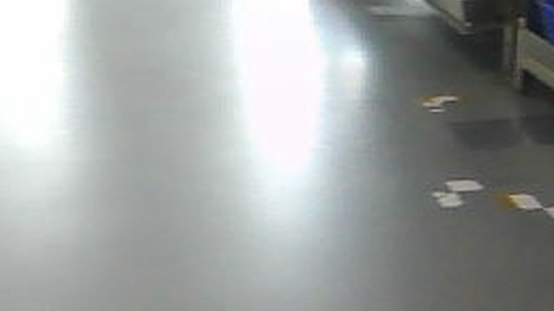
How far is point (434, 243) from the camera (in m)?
2.058
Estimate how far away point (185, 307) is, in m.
1.869
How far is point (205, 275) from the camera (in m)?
1.972
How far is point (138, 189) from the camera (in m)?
2.284
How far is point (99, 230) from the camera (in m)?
2.133
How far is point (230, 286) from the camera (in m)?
1.932
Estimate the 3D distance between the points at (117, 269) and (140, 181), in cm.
37.0
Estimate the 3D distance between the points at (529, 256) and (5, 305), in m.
0.989
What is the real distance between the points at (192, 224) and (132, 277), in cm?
22.0
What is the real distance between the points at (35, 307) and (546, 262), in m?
0.953
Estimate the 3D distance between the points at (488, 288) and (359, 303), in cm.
24.4
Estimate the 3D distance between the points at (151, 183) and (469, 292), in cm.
77.9
